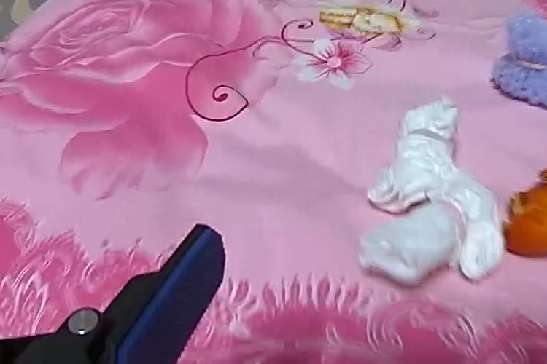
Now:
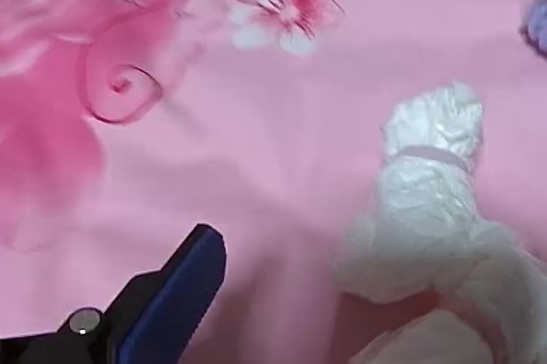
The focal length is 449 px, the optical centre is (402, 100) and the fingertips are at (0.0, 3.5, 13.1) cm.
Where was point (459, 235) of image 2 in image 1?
[441, 174]
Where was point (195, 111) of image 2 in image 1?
[273, 116]
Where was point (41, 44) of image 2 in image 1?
[148, 64]
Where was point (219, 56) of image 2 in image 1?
[287, 85]
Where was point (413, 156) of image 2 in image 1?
[417, 134]
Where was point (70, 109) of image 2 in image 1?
[179, 109]
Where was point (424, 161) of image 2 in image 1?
[423, 136]
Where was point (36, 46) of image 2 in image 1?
[144, 66]
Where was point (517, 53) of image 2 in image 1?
[486, 92]
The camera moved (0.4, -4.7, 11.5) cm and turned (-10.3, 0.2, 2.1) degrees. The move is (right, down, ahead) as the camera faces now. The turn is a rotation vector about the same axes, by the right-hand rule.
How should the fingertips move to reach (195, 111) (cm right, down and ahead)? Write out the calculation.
In image 1: (273, 116)
Lens distortion: too large to triangulate
Depth by eye: about 19.6 cm
Right of the camera: about -9.8 cm
Down from the camera: about 0.5 cm
Offset = (right, down, depth) - fingertips = (-9.8, 0.5, 19.6) - (0.0, 3.5, 13.1) = (-9.8, -3.0, 6.5) cm
If I closed now, would that point be between the fingertips? no
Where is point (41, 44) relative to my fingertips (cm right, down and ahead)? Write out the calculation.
In image 1: (148, 64)
Lens distortion: too large to triangulate
Depth by eye: about 20.7 cm
Right of the camera: about -22.1 cm
Down from the camera: about -3.5 cm
Offset = (right, down, depth) - fingertips = (-22.1, -3.5, 20.7) - (0.0, 3.5, 13.1) = (-22.1, -7.0, 7.6) cm
If I closed now, would that point be between the fingertips? no
